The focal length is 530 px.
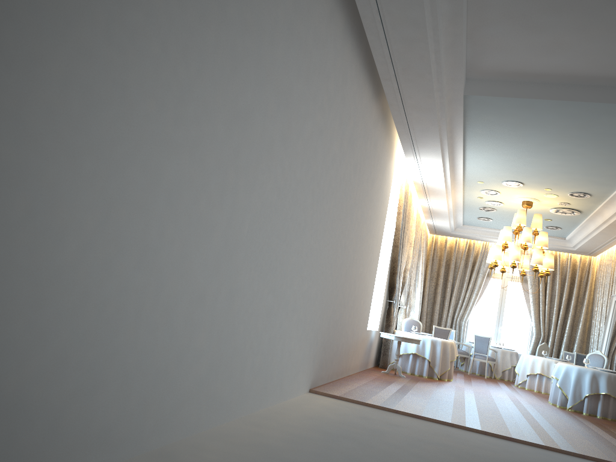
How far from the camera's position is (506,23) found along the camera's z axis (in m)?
6.09

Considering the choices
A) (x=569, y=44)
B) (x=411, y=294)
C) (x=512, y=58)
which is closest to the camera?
(x=569, y=44)

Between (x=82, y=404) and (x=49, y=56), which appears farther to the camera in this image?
(x=82, y=404)

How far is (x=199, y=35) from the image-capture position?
311cm

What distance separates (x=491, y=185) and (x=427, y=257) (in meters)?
6.27

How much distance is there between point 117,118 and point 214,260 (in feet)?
4.57

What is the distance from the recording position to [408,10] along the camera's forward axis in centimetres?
534

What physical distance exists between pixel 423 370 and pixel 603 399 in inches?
130

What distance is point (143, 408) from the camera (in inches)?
122

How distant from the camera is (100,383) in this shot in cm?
269

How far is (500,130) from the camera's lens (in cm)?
860

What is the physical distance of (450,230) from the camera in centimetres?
1634

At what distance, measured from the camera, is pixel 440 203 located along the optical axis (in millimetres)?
13076

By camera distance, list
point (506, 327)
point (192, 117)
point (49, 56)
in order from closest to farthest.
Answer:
point (49, 56) < point (192, 117) < point (506, 327)

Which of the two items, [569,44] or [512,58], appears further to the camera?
[512,58]

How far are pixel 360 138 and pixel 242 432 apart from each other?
14.6 feet

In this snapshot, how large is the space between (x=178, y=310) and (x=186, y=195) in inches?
28.3

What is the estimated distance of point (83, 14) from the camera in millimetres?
2243

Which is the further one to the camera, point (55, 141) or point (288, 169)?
point (288, 169)

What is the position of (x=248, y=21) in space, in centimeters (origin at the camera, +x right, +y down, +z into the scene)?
(-41, -144, 368)

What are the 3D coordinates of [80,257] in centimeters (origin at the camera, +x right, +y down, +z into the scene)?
(-104, 12, 243)

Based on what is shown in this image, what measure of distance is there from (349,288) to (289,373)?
2.50 metres

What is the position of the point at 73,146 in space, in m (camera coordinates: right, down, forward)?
(-1.01, -0.36, 2.29)
